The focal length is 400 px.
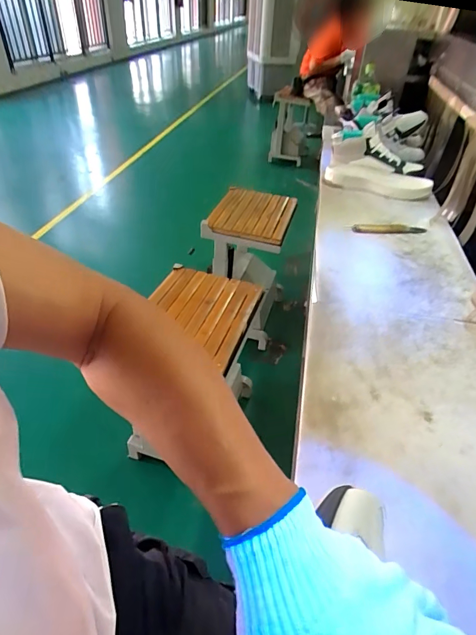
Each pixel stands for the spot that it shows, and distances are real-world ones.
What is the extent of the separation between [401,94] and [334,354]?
130.7cm

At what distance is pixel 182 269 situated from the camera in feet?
3.985

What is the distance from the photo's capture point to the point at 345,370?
55.8 cm

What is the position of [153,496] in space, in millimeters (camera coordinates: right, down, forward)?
(-277, 591, 1314)

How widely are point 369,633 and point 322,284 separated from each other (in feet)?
1.822

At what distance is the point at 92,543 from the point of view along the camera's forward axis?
426mm

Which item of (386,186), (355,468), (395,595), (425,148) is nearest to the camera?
(395,595)

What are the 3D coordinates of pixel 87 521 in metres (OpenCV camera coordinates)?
(-0.166, 0.224, 0.439)

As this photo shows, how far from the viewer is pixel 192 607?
1.488 ft

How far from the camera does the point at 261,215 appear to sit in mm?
1509

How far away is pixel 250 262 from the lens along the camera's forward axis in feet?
5.917

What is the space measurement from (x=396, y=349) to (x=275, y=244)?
0.843 metres

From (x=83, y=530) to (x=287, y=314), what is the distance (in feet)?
4.969

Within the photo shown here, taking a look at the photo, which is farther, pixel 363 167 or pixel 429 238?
pixel 363 167

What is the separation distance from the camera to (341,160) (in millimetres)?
1136

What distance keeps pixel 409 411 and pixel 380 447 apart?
7.3 cm

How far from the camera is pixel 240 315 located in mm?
1087

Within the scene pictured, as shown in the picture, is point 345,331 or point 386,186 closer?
point 345,331

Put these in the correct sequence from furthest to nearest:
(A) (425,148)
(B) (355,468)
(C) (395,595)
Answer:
(A) (425,148) > (B) (355,468) > (C) (395,595)

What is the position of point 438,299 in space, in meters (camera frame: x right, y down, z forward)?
(0.357, -0.032, 0.709)

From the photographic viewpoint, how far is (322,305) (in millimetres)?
675

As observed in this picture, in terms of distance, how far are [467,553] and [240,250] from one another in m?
1.579

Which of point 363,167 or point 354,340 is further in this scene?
point 363,167
